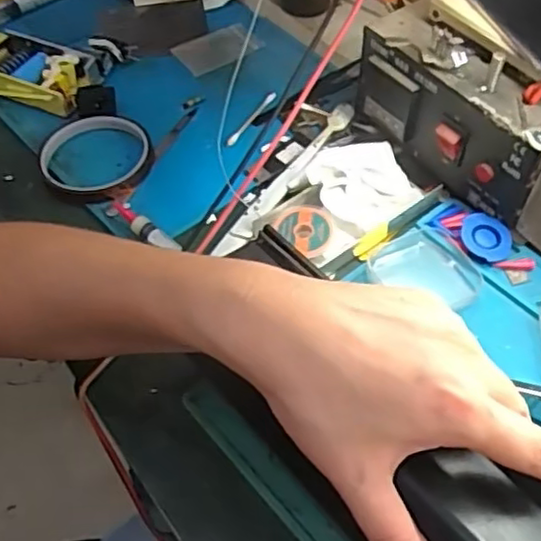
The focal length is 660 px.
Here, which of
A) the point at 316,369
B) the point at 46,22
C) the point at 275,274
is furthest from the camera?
the point at 46,22

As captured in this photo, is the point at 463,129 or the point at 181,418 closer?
the point at 181,418

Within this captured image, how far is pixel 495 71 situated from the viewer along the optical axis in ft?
1.40

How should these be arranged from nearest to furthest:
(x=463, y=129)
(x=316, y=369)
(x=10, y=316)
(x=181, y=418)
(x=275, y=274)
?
1. (x=316, y=369)
2. (x=275, y=274)
3. (x=10, y=316)
4. (x=181, y=418)
5. (x=463, y=129)

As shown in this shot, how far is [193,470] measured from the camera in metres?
0.37

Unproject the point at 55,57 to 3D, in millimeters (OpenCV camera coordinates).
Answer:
(-180, -178, 566)

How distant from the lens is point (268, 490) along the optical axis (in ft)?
1.19

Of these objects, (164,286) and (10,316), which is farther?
(10,316)

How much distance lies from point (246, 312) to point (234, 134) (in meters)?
0.30

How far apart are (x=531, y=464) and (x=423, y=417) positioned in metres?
0.05

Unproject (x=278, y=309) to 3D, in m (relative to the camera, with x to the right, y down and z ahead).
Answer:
(0.003, 0.016, 0.271)

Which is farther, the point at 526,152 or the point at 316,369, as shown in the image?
the point at 526,152

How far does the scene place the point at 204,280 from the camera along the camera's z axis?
0.948 feet

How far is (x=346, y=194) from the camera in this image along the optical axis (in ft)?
1.59

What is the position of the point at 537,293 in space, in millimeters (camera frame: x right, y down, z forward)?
(177, 15, 435)

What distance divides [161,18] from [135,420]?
42.5 centimetres

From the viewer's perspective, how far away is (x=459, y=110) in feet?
1.46

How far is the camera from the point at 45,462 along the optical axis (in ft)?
3.79

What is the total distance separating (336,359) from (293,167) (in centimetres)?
26.3

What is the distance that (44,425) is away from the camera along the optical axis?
1.20 m

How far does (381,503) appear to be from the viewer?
10.50 inches

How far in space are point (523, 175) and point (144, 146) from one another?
280 millimetres

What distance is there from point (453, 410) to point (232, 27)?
47.7cm
